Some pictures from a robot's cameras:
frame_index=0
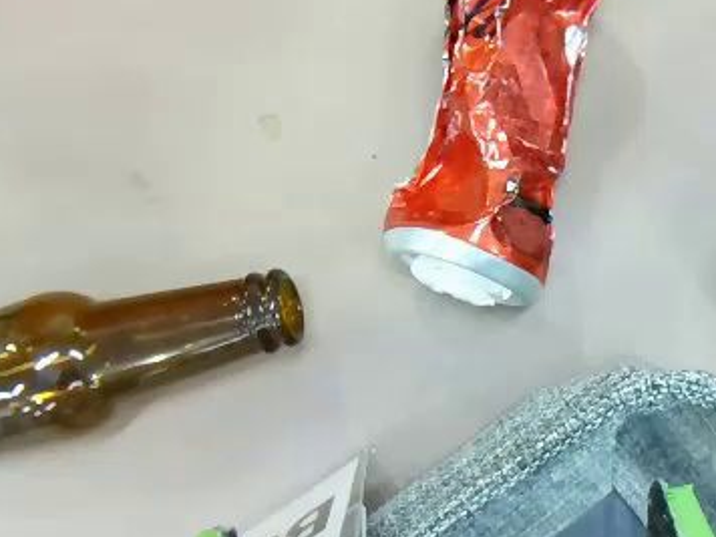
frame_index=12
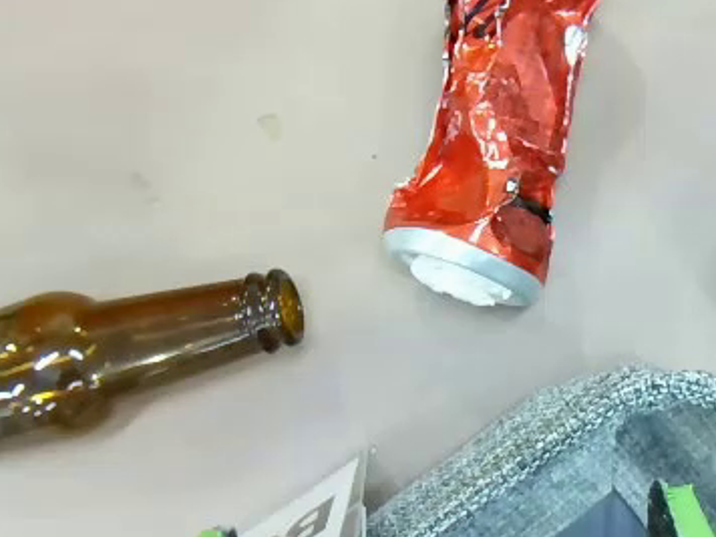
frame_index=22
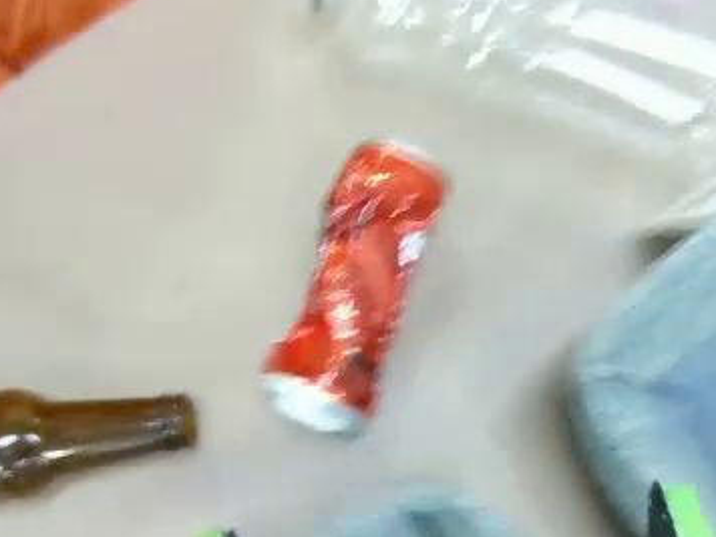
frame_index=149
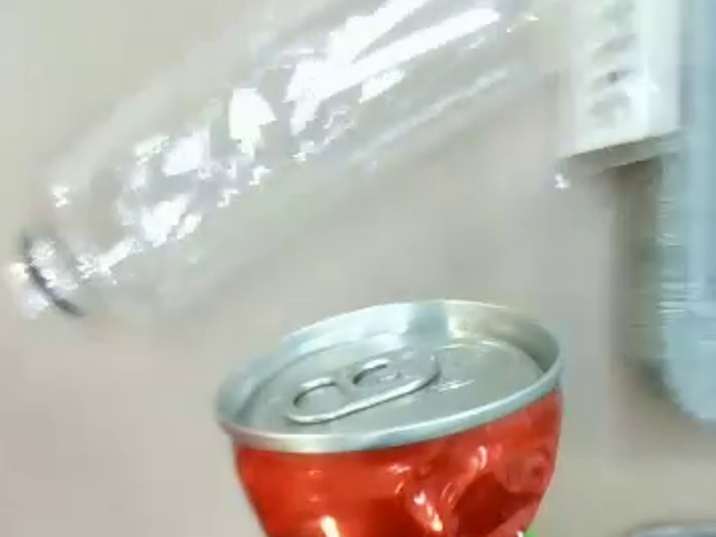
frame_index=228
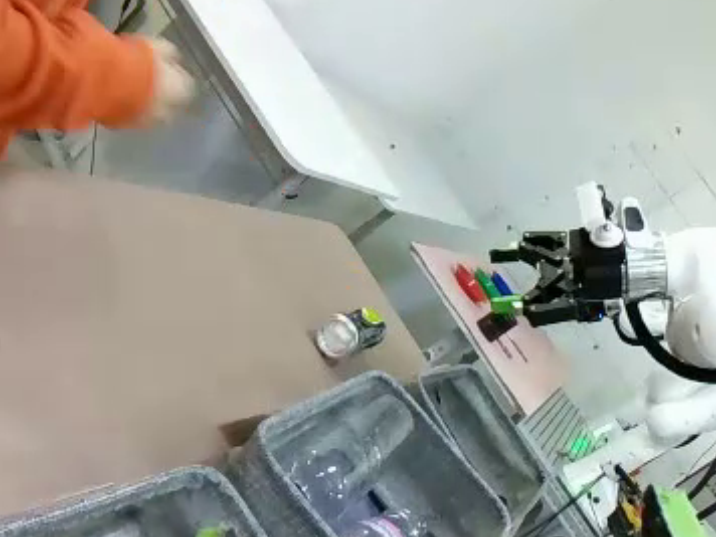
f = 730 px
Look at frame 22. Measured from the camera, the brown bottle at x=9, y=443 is 11.9 inches away.
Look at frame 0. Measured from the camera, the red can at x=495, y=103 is 8.6 inches away.
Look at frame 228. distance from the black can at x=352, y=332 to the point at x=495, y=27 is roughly 96.6 inches
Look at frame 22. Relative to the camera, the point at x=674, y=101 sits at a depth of 15.0 inches.
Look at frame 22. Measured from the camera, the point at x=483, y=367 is 13.5 inches away.
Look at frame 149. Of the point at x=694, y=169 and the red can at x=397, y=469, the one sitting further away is the point at x=694, y=169.
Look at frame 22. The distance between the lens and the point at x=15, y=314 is 14.7 inches.
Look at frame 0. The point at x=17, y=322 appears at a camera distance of 9.5 inches.
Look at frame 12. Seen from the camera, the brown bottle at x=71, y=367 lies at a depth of 9.2 inches.
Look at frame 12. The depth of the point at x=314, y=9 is 11.3 inches.
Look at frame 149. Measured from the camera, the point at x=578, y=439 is 11.3 inches away.
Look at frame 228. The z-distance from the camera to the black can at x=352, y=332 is 35.0 inches.
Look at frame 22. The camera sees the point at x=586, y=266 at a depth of 14.0 inches.
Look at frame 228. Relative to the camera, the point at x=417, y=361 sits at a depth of 45.8 inches.
